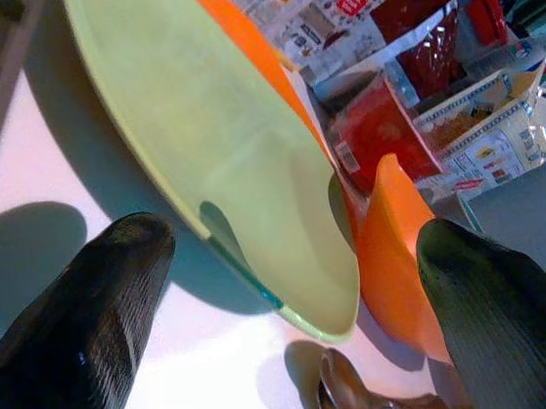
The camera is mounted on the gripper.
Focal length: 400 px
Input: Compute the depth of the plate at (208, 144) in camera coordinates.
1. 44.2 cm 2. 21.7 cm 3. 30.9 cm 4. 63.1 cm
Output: 2. 21.7 cm
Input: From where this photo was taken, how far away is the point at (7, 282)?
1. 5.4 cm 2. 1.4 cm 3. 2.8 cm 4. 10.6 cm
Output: 4. 10.6 cm
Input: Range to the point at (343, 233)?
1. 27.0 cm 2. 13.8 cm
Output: 1. 27.0 cm
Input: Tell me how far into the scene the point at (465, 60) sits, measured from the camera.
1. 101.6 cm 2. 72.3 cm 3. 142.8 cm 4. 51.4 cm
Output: 4. 51.4 cm
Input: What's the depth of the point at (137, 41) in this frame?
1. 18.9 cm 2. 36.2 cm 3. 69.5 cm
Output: 1. 18.9 cm
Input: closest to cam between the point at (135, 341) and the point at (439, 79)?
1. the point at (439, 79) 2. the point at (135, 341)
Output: 2. the point at (135, 341)
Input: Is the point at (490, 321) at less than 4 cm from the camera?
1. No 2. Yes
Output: 1. No
